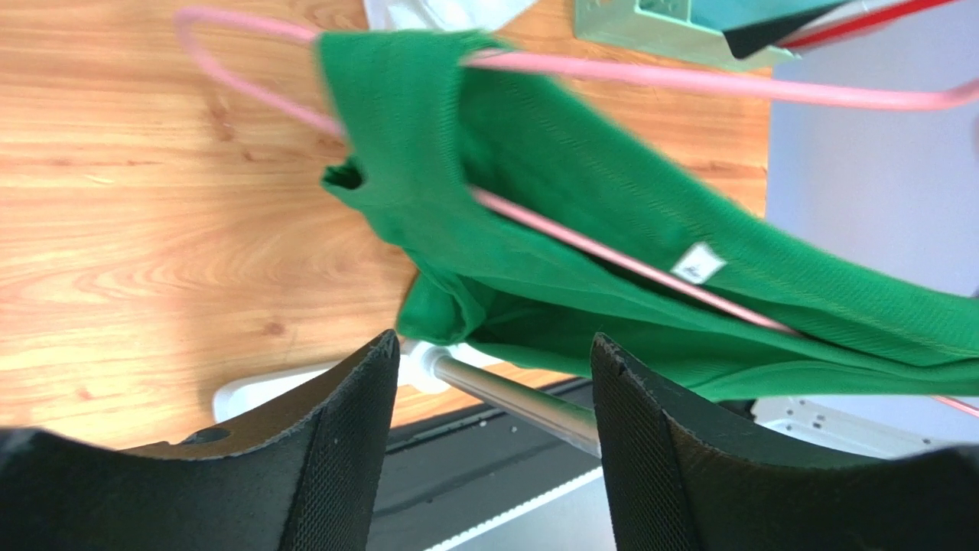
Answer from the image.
the small white tag distance along gripper axis: 33 mm.
end effector lateral offset to the small white tag: Right: 71 mm.
